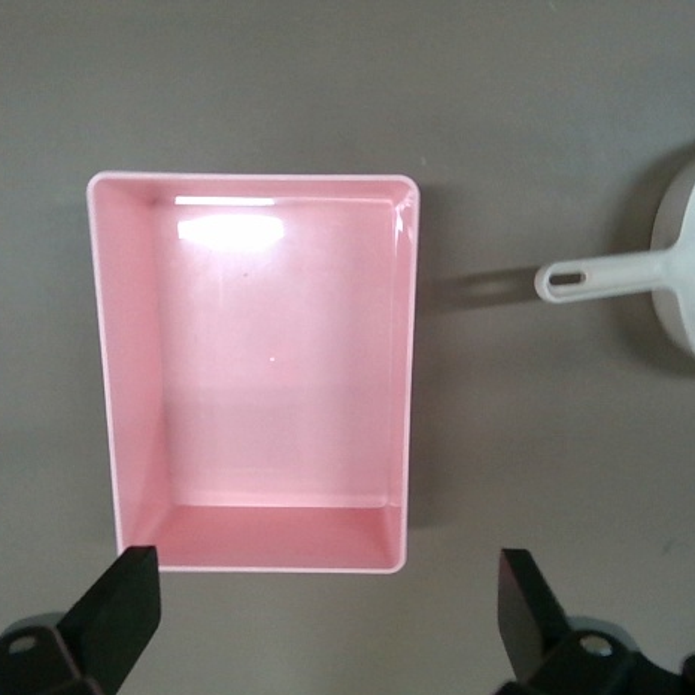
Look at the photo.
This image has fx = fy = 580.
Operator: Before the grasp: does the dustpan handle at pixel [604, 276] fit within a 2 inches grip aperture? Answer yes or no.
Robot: Yes
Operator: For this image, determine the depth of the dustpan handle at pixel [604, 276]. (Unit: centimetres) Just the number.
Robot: 45.9
